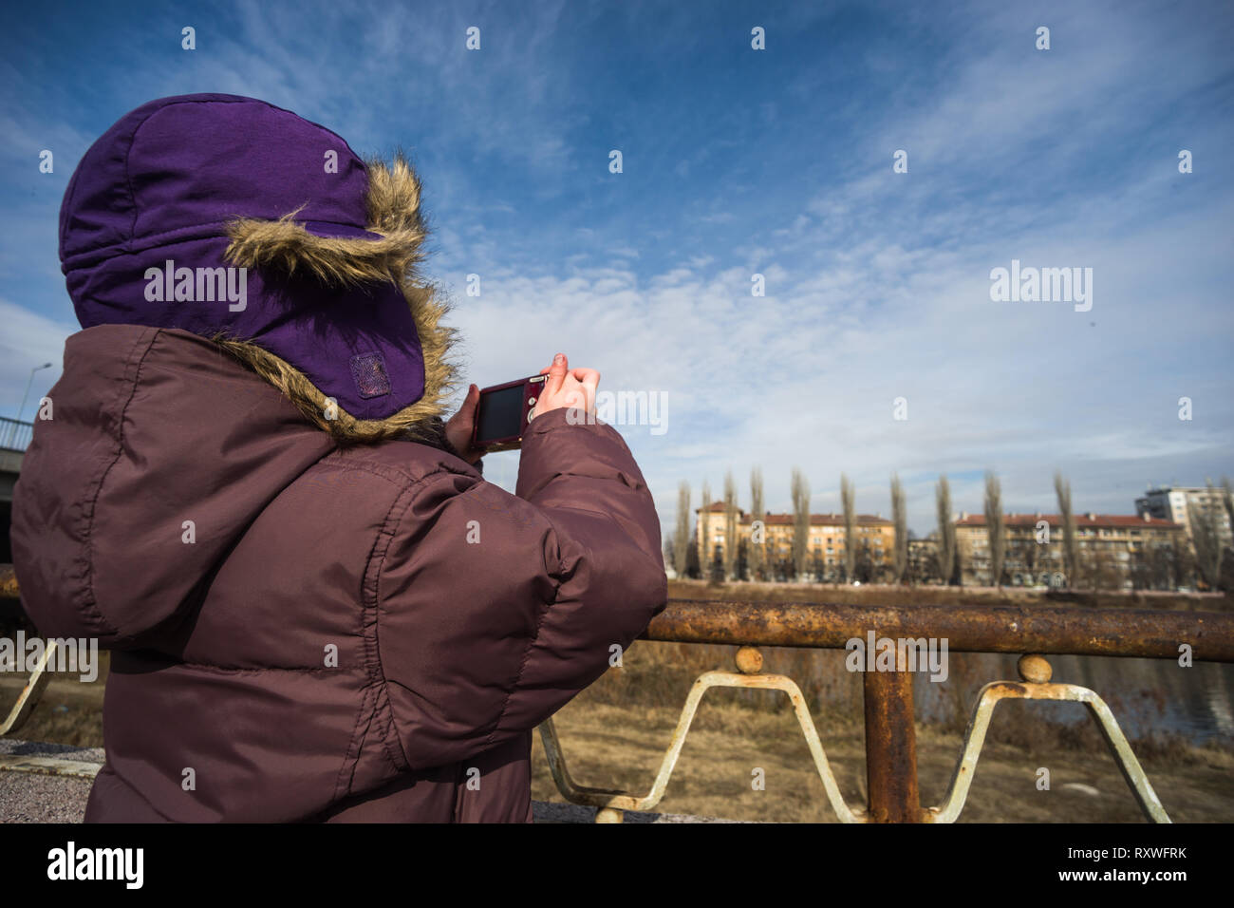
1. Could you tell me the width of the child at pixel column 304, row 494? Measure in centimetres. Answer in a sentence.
The child at pixel column 304, row 494 has a width of 36.8cm.
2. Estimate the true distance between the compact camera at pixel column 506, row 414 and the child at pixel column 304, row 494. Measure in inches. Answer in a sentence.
The straight-line distance between the compact camera at pixel column 506, row 414 and the child at pixel column 304, row 494 is 10.6in.
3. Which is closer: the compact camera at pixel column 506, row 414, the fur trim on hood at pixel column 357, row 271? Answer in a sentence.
From the camera's viewpoint, the closer of the compact camera at pixel column 506, row 414 and the fur trim on hood at pixel column 357, row 271 is the fur trim on hood.
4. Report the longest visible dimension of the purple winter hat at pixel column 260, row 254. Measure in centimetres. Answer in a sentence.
The physical length of the purple winter hat at pixel column 260, row 254 comes to roughly 26.4cm.
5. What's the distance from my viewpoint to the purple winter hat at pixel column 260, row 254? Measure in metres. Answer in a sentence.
From the lens, the purple winter hat at pixel column 260, row 254 is about 0.451m away.
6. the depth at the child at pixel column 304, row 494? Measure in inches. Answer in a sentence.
The camera is separated from the child at pixel column 304, row 494 by 17.6in.
